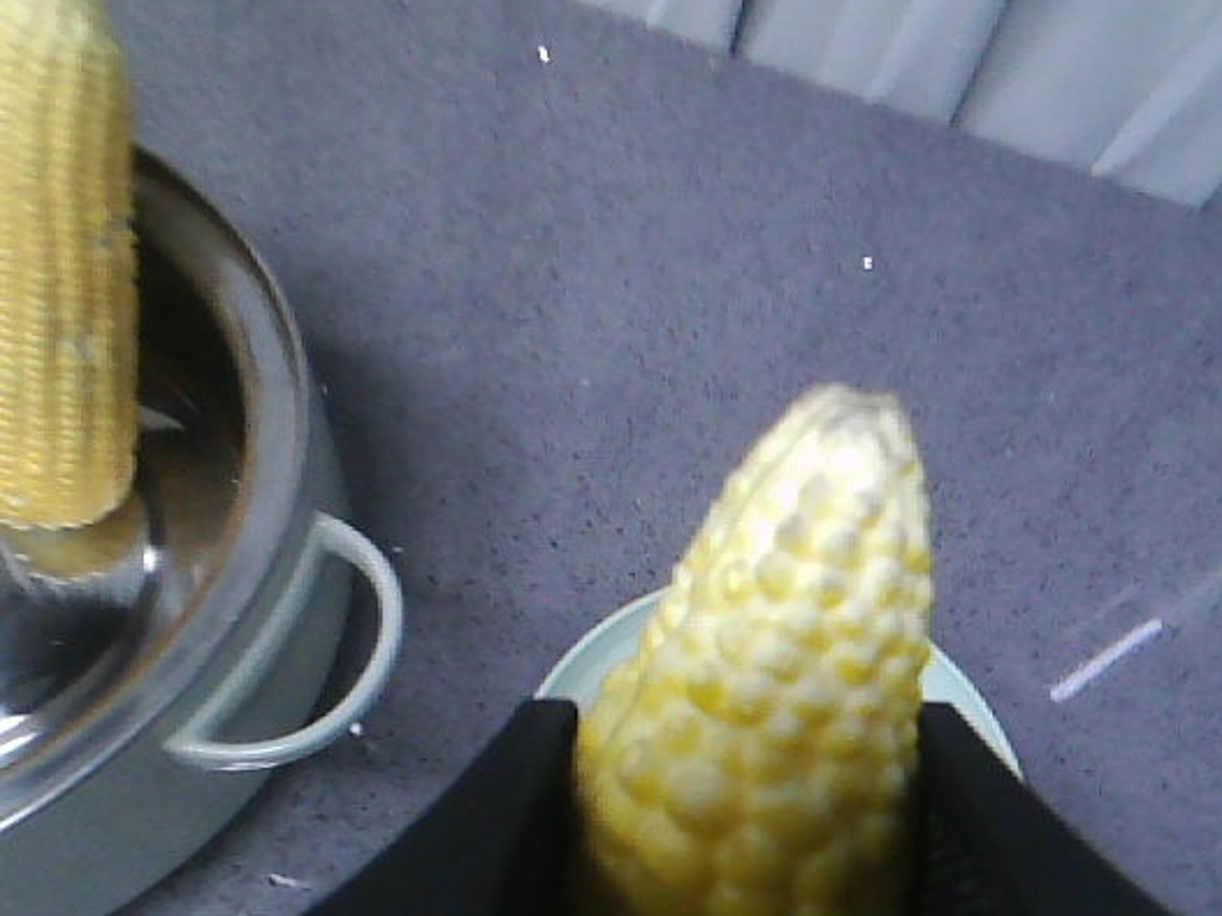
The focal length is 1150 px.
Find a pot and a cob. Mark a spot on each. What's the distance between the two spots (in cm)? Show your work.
Pot: at (172, 629), depth ≈ 29.3 cm
Cob: at (750, 750), depth ≈ 11.1 cm
Offset in the image plane ≈ 14.4 cm
Depth offset = 29.3 - 11.1 = 18.2 cm
Straight-line distance = √(offset in the image plane² + depth offset²) = √(14.4² + 18.2²) = 23.2 cm
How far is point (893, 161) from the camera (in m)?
0.63
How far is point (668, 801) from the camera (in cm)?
11.0
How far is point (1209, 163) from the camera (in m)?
0.65
